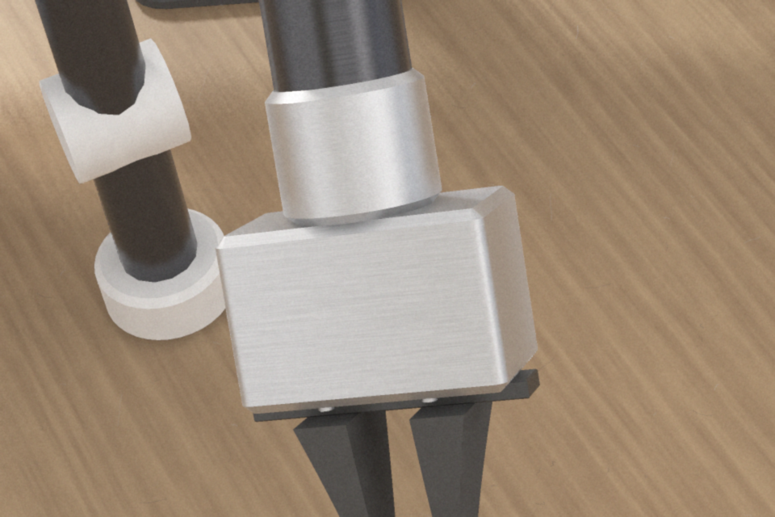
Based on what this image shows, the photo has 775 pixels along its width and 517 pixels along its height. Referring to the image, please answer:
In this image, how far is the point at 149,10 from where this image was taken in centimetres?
142.0

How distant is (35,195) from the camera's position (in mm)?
1326

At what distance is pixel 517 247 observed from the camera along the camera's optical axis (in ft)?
2.32

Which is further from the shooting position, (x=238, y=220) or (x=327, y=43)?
(x=238, y=220)

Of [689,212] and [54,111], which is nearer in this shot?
[54,111]

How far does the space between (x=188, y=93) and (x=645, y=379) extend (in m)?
0.36

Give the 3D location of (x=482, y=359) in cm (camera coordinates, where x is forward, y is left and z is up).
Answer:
(67.9, -2.9, -3.1)

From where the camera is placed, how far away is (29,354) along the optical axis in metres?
1.25

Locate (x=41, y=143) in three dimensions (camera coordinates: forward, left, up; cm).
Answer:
(135.4, 20.9, 7.0)

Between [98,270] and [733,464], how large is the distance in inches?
14.25

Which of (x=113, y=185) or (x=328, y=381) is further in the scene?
(x=113, y=185)

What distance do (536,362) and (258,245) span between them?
0.52m

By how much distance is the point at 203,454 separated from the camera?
1.19m

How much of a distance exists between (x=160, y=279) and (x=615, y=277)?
24.9cm

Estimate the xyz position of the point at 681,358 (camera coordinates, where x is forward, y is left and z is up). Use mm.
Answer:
(1186, -156, -53)

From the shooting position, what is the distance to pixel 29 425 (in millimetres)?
1212

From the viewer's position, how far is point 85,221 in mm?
1307

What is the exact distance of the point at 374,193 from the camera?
67.9 cm

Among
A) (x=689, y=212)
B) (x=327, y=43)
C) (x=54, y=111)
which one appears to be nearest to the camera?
(x=327, y=43)

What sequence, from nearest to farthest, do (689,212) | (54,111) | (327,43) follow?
(327,43), (54,111), (689,212)

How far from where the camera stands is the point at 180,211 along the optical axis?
1200mm

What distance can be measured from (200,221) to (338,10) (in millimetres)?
583

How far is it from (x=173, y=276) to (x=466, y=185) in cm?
18.2
